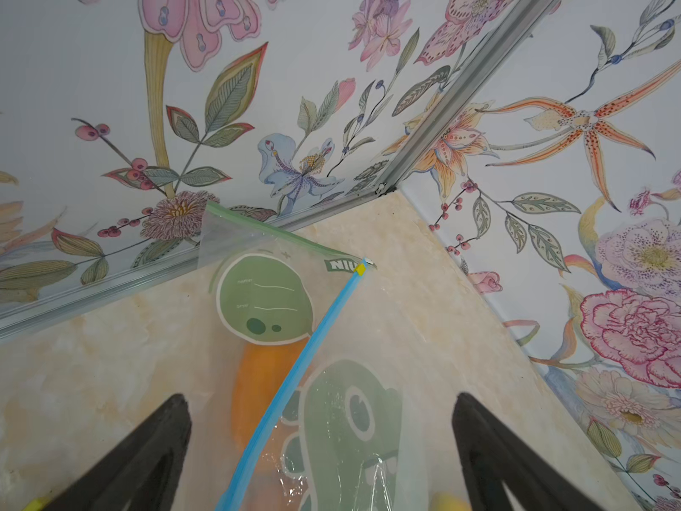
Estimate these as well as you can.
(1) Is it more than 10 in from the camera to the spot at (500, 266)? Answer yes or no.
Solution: yes
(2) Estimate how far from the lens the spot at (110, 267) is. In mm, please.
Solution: 311 mm
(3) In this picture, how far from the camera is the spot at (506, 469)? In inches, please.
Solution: 2.9 in
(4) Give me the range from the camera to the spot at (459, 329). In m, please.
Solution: 0.495 m
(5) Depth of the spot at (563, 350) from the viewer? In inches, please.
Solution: 21.0 in
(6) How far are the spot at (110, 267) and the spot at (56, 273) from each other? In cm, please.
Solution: 4.8 cm
